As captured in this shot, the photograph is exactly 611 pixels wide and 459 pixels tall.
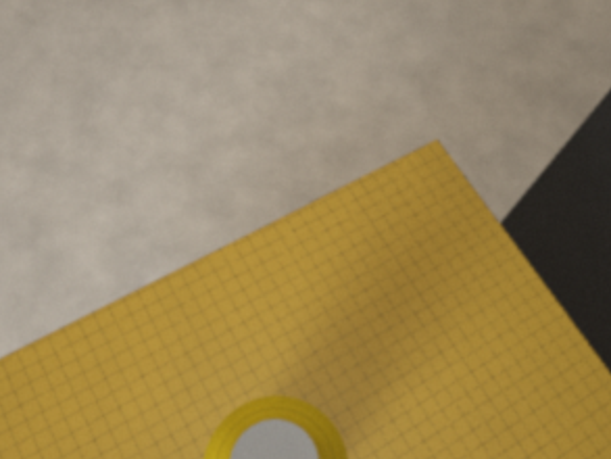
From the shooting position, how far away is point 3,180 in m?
1.112

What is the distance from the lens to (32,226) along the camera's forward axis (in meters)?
1.076

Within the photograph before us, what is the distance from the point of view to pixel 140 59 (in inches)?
48.83

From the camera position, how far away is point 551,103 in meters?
1.236

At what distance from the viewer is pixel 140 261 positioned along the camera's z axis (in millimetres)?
1055

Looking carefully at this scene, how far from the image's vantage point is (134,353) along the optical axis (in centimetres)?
39.0

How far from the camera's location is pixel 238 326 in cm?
40.0
